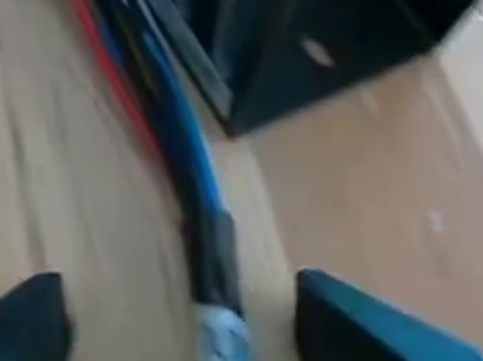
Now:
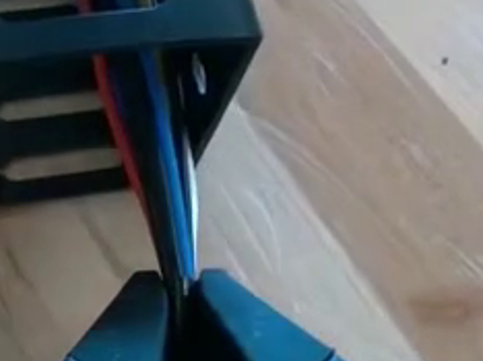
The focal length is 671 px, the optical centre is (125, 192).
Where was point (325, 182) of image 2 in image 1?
[304, 174]
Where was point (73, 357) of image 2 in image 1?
on the gripper
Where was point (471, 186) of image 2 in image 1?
out of view
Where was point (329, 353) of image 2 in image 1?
on the gripper
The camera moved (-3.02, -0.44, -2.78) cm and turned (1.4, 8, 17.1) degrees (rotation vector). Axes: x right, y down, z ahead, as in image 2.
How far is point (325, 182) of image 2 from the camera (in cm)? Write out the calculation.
Match in image 1: (304, 174)
Lens distortion: small
With the camera's turn undone = (304, 174) rotated by (-1.4, -8, -17.1) degrees = (197, 154)
Parallax in x = 197 - 325 = -128 px
Pixels from centre = 197 - 125 = 72 px
Depth = (focal length · move right - pixels from centre · move ahead) / parallax = (671 · (-3.02) - 72 · (-2.78)) / (-128) = (-2026.42 - (-200.16)) / (-128) = -1826.26 / (-128) = 14.3 cm
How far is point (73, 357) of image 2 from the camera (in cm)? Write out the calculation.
Match in image 1: it moves with the camera, so can't triangulate
Estimated depth ≈ 7.4 cm
